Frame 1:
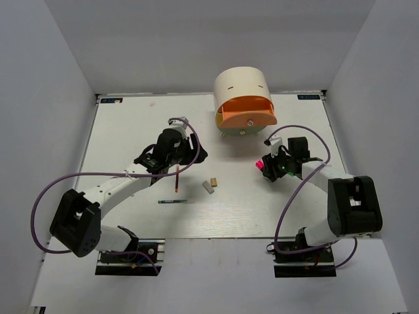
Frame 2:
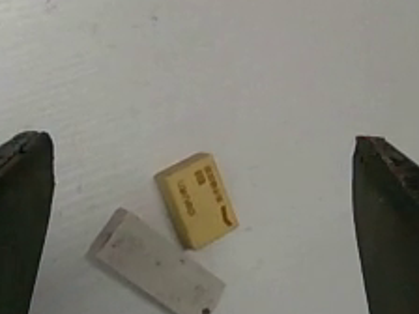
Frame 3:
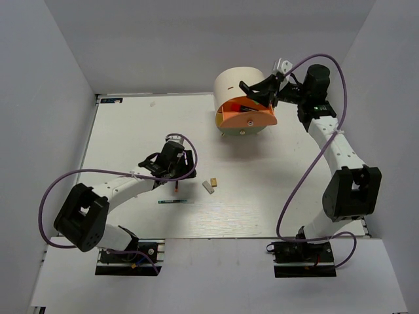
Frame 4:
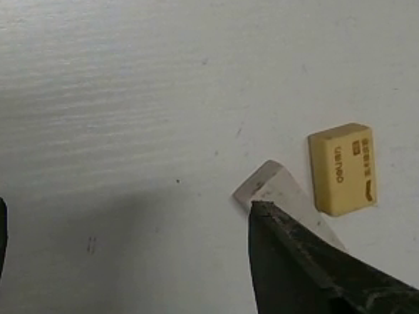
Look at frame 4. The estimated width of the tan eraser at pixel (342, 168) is 2.5 centimetres.
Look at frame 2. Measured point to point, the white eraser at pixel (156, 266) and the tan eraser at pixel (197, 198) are 3.0 centimetres apart.
